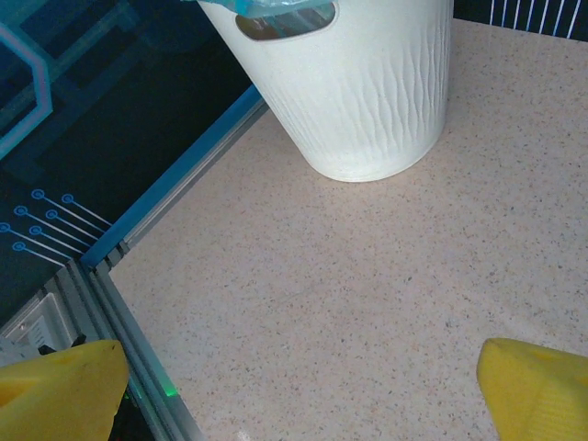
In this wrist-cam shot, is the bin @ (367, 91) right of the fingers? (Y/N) Y.
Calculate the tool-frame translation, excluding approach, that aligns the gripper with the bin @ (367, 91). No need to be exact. The sideways and vertical offset from the gripper's axis to the bin @ (367, 91) is 0.07 metres to the right and 0.03 metres up.
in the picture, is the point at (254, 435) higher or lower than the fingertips The point at (254, 435) is lower in the picture.
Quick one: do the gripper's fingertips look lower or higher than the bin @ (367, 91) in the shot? The gripper's fingertips are lower in the shot.
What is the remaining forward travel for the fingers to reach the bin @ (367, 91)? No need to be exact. Only counting the approach direction, the bin @ (367, 91) is forward of the fingertip plane by 0.31 metres.
